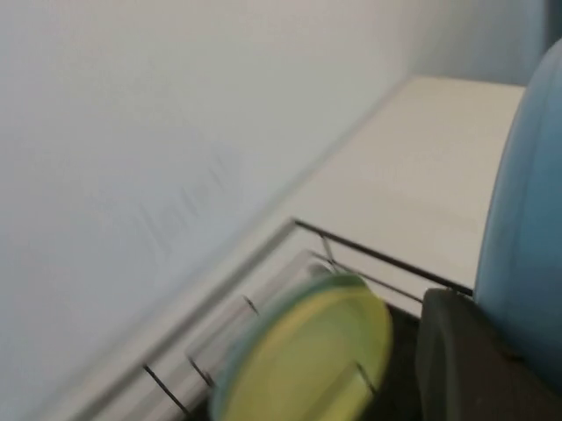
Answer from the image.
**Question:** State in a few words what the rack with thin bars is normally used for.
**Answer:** Holding or drying dishes

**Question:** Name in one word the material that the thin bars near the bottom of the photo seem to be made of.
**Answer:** Metal

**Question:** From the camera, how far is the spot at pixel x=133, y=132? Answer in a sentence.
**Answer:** From where the picture was taken, the spot at pixel x=133, y=132 is about 21.4 in away.

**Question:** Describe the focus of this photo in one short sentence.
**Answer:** The photo is soft and blurry overall.

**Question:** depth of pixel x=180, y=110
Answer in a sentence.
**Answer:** In this image, the depth of pixel x=180, y=110 is roughly 22.6 in.

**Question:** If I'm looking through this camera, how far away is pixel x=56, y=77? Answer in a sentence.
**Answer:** The distance between the camera and pixel x=56, y=77 comes out to 18.6 in.

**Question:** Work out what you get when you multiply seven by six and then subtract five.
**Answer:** Thirty-seven

